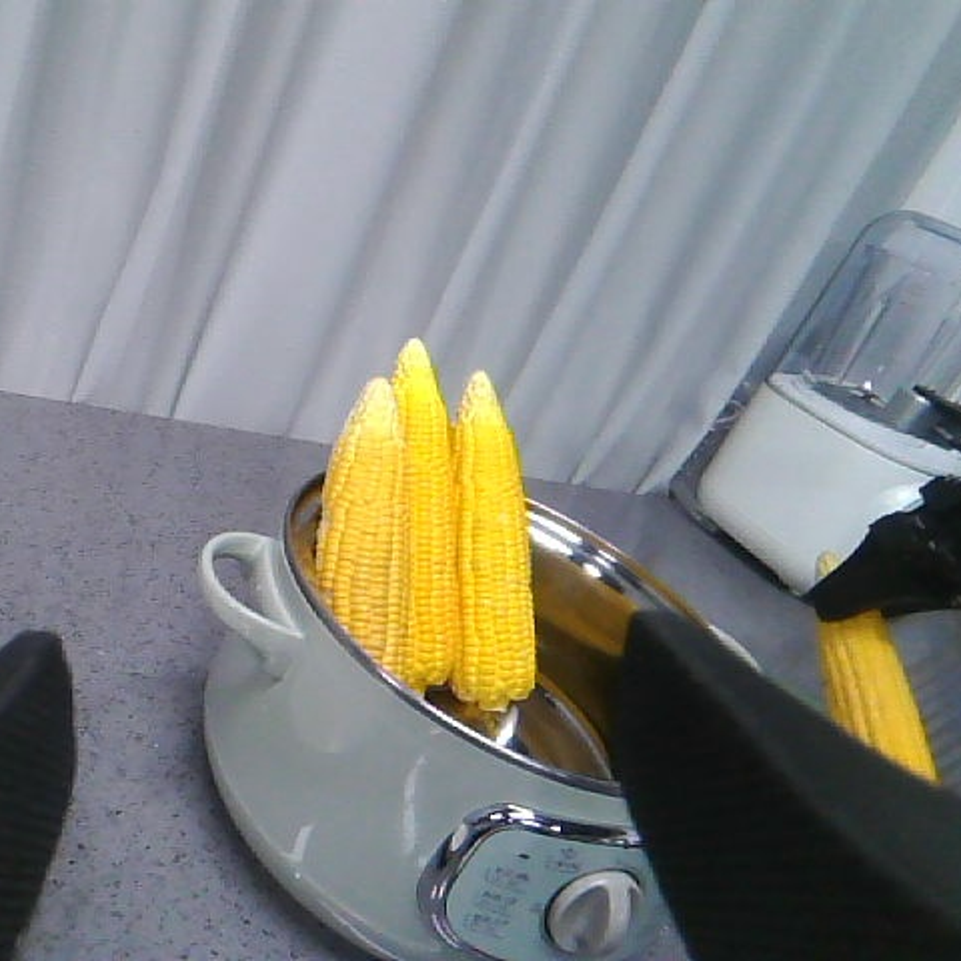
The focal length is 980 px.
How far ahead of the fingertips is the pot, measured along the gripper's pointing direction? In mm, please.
195
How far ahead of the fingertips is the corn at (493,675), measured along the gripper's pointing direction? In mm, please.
313
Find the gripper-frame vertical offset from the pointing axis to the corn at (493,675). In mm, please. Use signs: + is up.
-219
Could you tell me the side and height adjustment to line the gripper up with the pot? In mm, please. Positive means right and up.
(+38, -205)
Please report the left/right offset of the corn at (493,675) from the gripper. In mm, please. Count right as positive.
+80
